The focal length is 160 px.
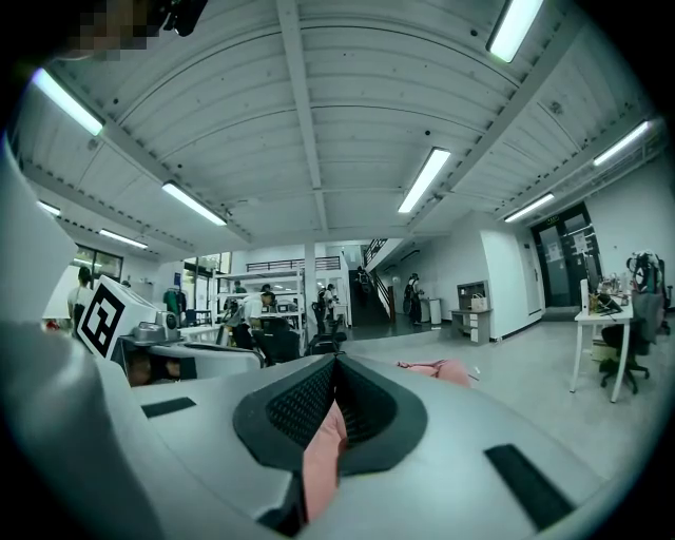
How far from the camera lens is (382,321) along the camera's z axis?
16.176 feet

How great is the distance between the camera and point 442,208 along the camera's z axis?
9.112 ft

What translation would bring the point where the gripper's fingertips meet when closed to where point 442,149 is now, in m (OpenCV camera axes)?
(1.012, -1.261, 1.008)

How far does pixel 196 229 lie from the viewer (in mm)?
2658

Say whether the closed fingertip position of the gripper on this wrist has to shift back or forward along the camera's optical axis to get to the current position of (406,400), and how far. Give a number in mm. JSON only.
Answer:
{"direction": "back", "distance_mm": 57}

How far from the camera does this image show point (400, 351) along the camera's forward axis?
3.083m

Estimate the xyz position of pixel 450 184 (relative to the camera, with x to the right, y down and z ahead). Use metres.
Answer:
(1.741, -1.403, 1.933)

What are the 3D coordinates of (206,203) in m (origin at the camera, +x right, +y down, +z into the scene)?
(-2.159, -1.197, 2.048)

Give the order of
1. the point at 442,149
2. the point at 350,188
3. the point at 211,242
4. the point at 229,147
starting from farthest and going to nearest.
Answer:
the point at 211,242 > the point at 350,188 > the point at 229,147 > the point at 442,149

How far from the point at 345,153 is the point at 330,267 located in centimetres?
362.9

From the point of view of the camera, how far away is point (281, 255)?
4.458 meters

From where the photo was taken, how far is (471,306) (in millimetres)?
2808

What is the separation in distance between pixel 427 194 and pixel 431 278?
110.98 inches

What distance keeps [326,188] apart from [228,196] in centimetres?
155.5

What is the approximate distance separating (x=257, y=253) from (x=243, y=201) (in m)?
2.490

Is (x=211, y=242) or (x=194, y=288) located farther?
(x=194, y=288)

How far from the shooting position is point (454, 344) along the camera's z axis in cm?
285.3

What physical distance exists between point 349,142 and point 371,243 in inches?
148.49

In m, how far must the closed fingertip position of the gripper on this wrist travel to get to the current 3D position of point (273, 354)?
1.655

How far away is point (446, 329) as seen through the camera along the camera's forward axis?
332.7 cm

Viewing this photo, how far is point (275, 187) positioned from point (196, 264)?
505.6 cm

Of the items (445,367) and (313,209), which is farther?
(313,209)

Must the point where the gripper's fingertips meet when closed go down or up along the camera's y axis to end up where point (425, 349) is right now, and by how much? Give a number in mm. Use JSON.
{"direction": "down", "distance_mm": 1520}

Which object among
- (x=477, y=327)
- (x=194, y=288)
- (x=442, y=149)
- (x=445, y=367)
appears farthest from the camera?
(x=194, y=288)

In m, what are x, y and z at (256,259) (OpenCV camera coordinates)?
(-2.406, -0.465, 4.453)

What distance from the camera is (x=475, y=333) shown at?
2.535 meters

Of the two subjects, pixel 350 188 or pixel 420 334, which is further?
pixel 420 334
